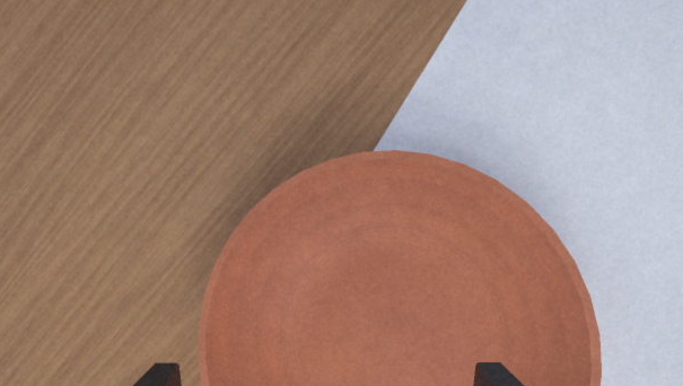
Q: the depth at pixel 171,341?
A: 23.1 cm
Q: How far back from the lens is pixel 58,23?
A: 26.7 cm
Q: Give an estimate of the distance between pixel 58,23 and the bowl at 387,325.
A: 22.1 cm
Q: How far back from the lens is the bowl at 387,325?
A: 20.9 cm
